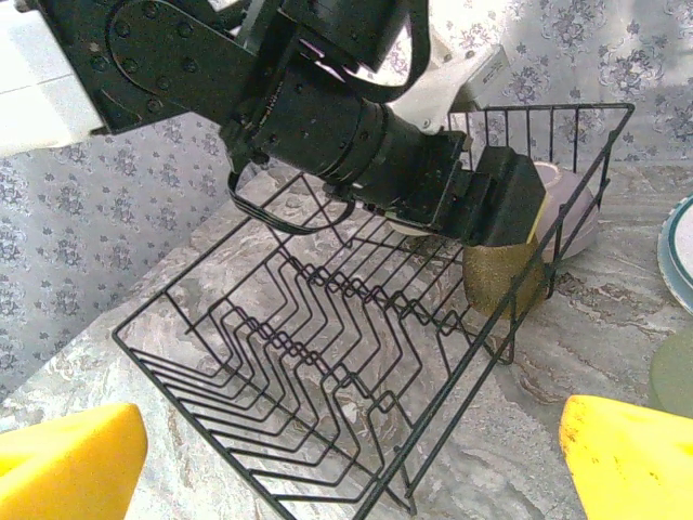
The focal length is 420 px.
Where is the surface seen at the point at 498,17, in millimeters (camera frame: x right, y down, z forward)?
(184, -296, 512)

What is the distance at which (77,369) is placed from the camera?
60.5 cm

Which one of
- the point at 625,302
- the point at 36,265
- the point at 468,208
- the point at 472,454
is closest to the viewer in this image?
the point at 468,208

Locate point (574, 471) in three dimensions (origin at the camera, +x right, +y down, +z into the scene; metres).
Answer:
(0.049, 0.046, 0.091)

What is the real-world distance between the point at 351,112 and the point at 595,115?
1.461 ft

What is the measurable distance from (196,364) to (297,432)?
0.625ft

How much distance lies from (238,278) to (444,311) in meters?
0.328

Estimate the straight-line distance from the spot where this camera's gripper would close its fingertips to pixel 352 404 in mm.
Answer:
319

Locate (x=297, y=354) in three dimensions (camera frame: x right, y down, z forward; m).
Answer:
(-0.055, 0.103, 0.462)

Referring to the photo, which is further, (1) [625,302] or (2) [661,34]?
(2) [661,34]

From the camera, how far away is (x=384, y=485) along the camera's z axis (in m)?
0.218

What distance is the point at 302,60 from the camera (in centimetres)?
20.2

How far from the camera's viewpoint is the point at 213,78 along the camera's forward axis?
0.181 meters

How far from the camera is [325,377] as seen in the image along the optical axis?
41.5cm

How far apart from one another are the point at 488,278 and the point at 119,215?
2.240ft

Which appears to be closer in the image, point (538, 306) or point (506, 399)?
point (506, 399)

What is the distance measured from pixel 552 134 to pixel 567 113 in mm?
45

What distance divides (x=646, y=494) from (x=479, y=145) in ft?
2.060

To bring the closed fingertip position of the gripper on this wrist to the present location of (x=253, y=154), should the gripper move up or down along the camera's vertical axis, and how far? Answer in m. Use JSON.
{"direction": "up", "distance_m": 0.089}

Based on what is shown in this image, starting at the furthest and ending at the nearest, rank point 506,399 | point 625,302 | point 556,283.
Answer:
point 556,283 → point 625,302 → point 506,399

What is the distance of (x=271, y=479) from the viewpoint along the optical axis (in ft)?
1.207

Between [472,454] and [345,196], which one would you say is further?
[472,454]

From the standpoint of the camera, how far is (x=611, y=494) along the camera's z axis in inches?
3.07

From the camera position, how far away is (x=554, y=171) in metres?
0.403

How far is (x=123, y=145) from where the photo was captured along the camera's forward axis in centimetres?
75.7

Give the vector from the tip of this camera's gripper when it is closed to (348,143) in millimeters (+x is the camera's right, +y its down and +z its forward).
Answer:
(-1, -98, 133)

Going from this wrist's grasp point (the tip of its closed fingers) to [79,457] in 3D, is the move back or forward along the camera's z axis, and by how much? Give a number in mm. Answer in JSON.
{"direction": "back", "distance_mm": 20}
